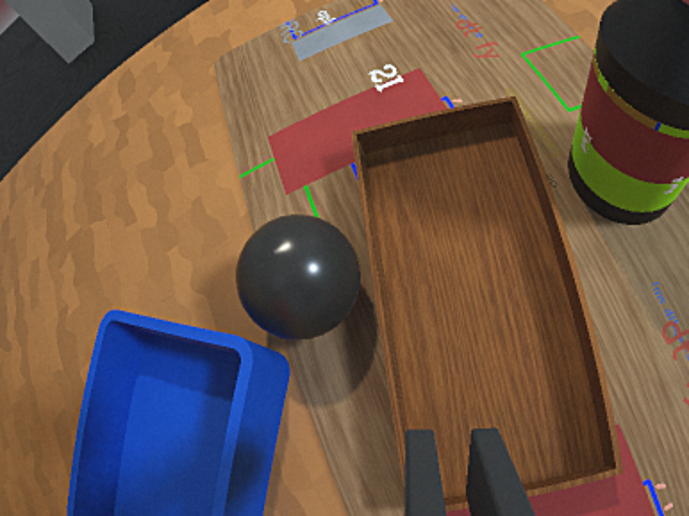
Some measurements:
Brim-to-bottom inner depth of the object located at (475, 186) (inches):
0.7 inches
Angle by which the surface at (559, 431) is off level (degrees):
0°
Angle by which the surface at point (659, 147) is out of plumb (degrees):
0°
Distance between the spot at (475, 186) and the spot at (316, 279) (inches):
4.0 inches
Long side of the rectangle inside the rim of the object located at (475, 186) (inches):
7.2 inches
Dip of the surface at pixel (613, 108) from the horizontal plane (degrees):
90°
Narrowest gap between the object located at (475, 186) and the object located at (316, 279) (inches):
0.2 inches
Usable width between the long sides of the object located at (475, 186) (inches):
3.3 inches
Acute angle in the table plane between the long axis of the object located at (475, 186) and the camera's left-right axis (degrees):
83°
